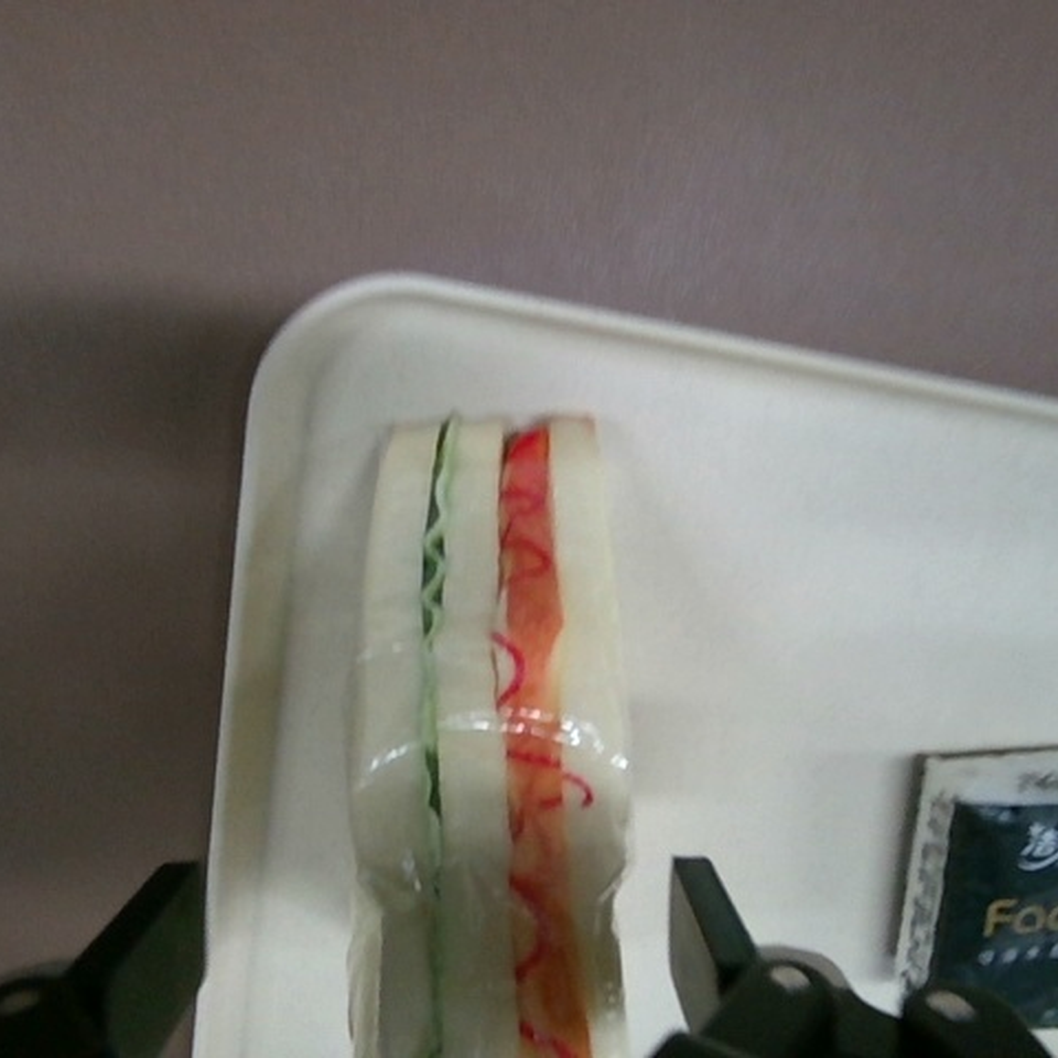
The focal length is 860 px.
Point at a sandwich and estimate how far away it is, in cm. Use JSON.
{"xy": [492, 728], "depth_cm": 13.7}
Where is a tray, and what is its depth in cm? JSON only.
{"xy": [794, 596], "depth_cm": 22.0}
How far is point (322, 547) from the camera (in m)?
0.206
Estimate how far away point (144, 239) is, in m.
0.188
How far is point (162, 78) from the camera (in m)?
0.181
